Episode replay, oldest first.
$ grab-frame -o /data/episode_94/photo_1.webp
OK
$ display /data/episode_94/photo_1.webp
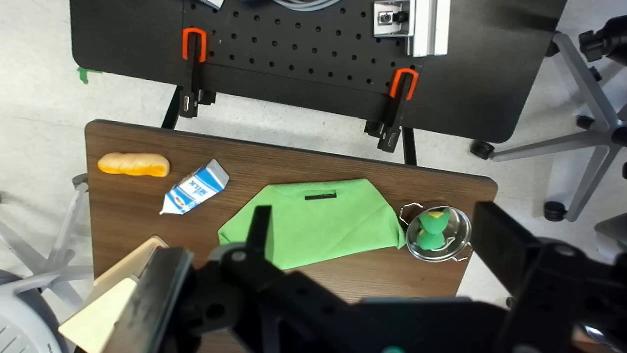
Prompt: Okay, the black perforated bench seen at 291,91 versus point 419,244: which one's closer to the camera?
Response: black perforated bench seen at 291,91

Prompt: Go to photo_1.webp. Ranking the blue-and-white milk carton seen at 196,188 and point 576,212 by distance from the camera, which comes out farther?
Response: point 576,212

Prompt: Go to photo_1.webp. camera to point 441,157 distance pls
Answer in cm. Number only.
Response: 128.9

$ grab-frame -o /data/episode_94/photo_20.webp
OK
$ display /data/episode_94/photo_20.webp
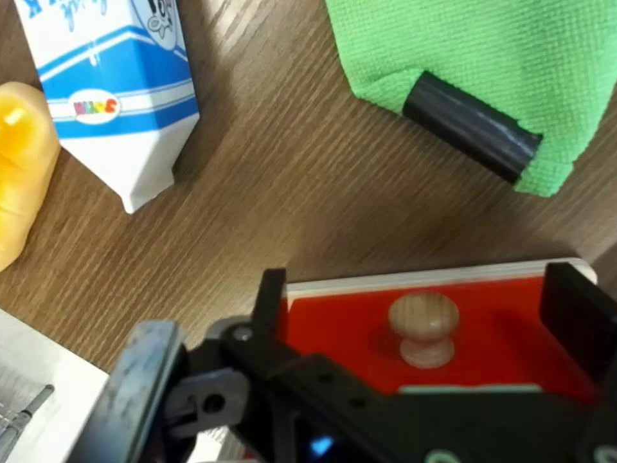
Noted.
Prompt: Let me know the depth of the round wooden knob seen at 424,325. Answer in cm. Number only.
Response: 15.9

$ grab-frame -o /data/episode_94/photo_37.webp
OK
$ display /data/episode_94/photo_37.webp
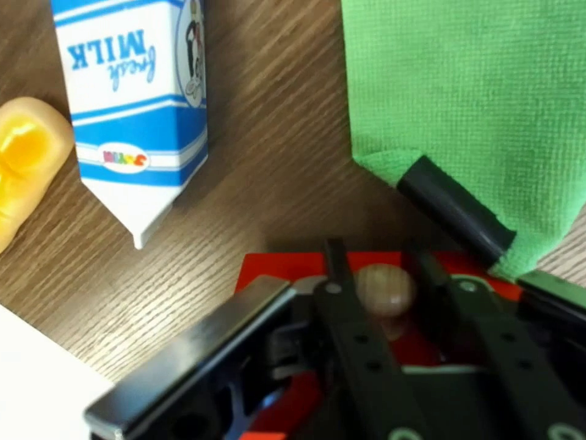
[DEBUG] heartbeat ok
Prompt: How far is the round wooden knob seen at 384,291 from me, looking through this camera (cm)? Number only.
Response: 14.3

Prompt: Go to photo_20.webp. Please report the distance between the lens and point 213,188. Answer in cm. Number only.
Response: 21.5

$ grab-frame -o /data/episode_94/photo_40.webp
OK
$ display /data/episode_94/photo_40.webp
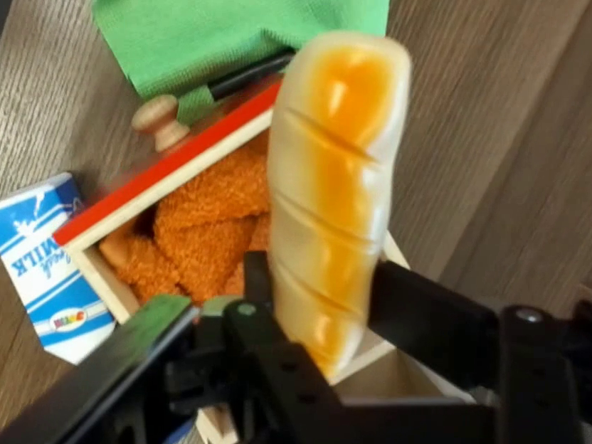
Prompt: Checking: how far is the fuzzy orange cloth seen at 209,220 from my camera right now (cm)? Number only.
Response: 24.7

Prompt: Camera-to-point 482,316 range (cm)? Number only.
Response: 12.8

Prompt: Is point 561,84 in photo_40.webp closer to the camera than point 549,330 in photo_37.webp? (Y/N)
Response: N

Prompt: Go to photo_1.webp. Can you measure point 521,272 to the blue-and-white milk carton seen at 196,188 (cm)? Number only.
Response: 46.1

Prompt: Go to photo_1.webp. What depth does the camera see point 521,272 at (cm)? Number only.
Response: 12.7

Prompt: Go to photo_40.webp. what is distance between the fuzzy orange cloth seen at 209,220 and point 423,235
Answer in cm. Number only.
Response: 13.7

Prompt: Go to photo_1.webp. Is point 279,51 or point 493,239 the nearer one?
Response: point 493,239

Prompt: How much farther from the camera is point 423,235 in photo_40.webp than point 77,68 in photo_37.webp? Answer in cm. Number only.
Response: 17.1

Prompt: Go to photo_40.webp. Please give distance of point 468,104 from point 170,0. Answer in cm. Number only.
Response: 17.1

